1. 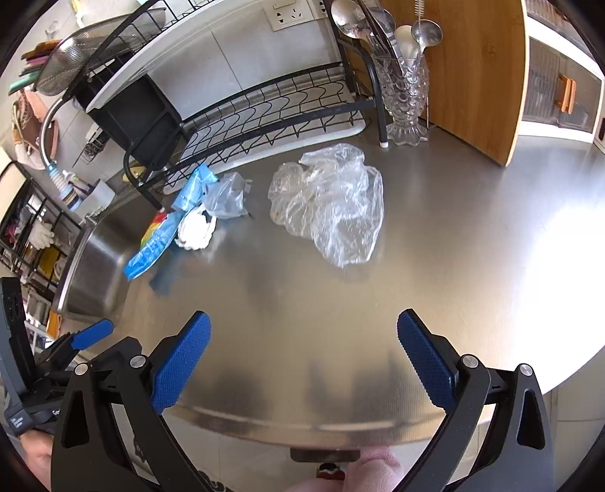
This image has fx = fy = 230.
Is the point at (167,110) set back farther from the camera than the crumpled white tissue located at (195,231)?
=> yes
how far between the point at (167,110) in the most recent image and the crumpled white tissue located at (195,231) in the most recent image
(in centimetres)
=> 35.4
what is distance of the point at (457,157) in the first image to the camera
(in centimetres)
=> 23.5
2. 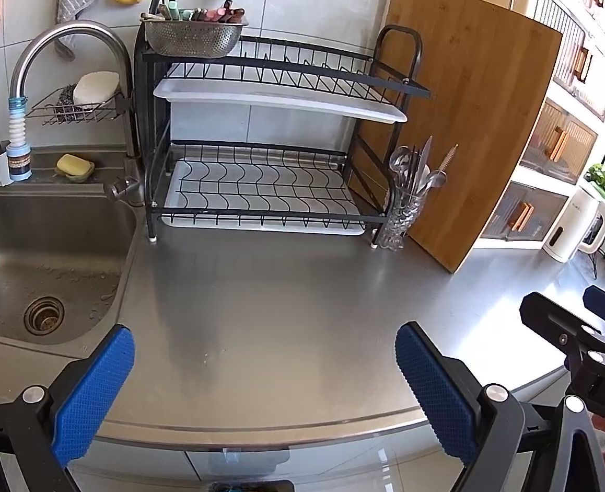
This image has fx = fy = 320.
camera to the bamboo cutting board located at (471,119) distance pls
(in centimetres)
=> 46.1
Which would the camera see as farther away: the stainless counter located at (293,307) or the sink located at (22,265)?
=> sink
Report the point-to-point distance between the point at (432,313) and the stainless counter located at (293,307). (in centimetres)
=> 23.9
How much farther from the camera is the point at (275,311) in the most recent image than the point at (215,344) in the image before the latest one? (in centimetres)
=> 23.4
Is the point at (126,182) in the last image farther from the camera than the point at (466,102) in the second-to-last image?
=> yes
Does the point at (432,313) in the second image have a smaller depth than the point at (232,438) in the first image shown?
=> no
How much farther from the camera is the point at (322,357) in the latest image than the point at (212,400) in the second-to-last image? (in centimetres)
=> 22.6
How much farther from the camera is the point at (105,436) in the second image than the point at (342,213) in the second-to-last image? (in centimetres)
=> 4.7
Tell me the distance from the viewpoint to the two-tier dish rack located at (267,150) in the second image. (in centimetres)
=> 67.5
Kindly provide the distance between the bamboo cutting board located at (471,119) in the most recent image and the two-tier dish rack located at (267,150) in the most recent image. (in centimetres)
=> 42.4
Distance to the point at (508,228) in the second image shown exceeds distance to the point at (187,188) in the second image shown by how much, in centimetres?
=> 10.9
